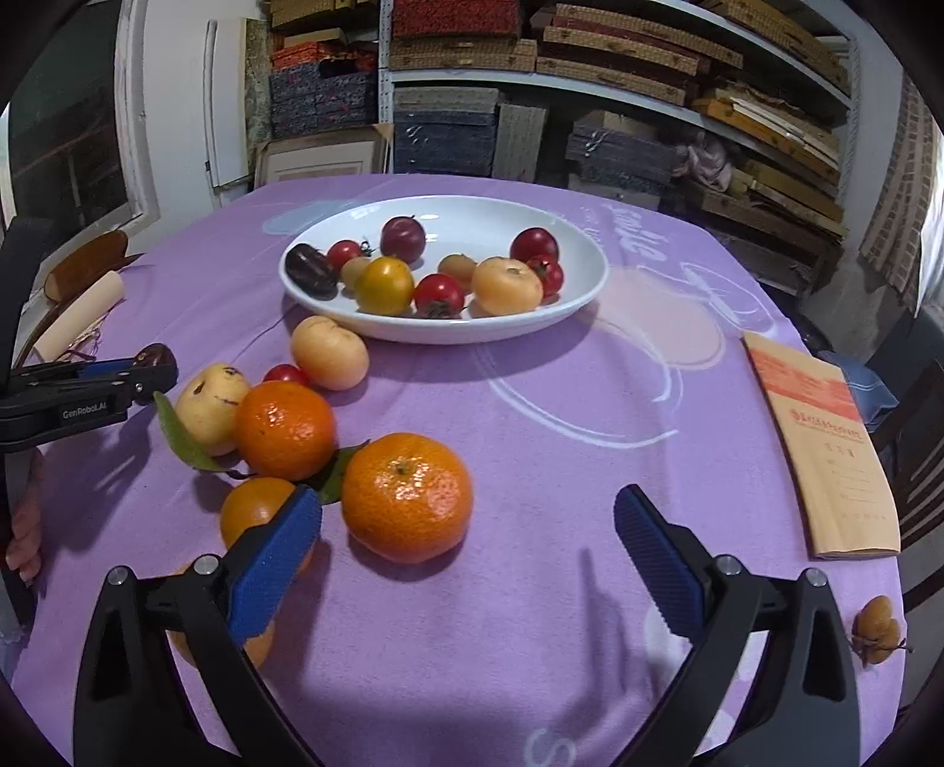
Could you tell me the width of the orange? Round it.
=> roughly 4 centimeters
